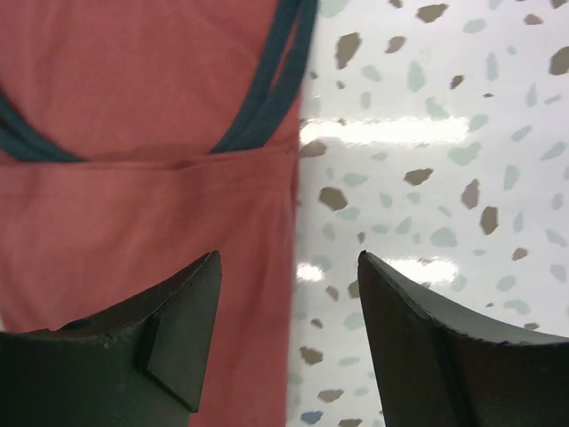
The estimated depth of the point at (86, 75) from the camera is 0.251 m.
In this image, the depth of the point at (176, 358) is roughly 0.093 m.
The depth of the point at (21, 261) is 0.264 m.
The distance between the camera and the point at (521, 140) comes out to 0.237 m.
